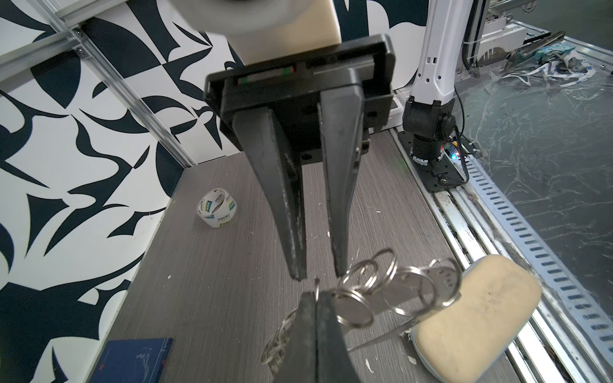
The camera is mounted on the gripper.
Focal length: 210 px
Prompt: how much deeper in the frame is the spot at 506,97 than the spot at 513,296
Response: 11.2 inches

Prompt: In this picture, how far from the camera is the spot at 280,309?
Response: 15.2 inches

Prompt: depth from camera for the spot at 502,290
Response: 11.0 inches

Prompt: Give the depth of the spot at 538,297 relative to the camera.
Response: 10.7 inches

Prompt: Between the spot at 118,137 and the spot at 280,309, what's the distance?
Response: 25.3 inches

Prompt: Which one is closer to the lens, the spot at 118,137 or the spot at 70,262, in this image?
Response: the spot at 70,262

